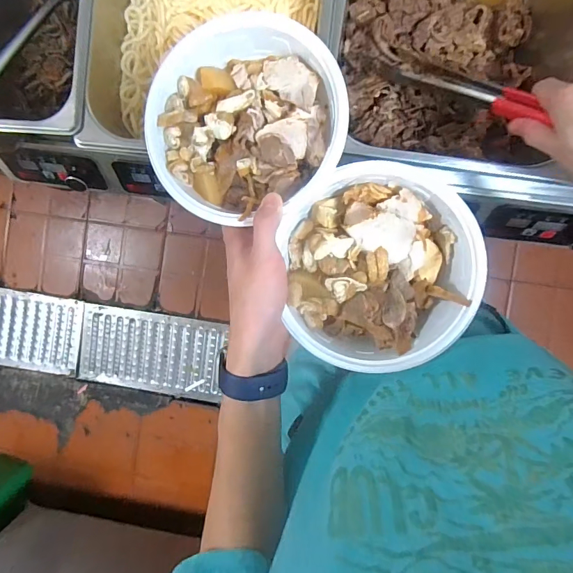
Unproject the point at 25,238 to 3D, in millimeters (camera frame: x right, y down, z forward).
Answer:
(-1024, -192, 1502)

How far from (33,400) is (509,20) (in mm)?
1916

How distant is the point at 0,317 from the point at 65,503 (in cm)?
77.6

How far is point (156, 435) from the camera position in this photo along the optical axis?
1.587 m

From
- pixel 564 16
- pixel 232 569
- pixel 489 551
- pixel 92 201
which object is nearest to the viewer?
pixel 489 551

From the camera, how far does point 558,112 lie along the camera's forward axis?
1.061 ft

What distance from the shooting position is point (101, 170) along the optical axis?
57.2 cm

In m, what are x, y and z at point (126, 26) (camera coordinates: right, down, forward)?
(-0.193, -0.313, 0.445)

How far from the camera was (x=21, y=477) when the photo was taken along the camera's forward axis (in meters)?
1.491

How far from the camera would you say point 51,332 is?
159.2 centimetres

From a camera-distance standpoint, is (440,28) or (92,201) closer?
(440,28)

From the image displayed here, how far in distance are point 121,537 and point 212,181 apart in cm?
191.2

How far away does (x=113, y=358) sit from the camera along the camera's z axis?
1.566 metres

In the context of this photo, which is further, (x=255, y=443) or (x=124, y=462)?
(x=124, y=462)

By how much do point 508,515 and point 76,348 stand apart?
5.390 ft

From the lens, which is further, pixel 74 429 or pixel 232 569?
pixel 74 429

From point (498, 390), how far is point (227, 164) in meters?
0.278

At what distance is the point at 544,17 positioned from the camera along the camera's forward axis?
1.619 ft

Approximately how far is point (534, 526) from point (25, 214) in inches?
70.25

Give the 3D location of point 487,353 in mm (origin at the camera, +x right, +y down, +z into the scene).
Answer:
(165, 53, 356)

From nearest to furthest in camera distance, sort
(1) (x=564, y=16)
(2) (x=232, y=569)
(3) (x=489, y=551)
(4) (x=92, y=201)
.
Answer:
(3) (x=489, y=551) < (2) (x=232, y=569) < (1) (x=564, y=16) < (4) (x=92, y=201)

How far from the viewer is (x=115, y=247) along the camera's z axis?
1.488 m

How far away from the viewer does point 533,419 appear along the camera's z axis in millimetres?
291
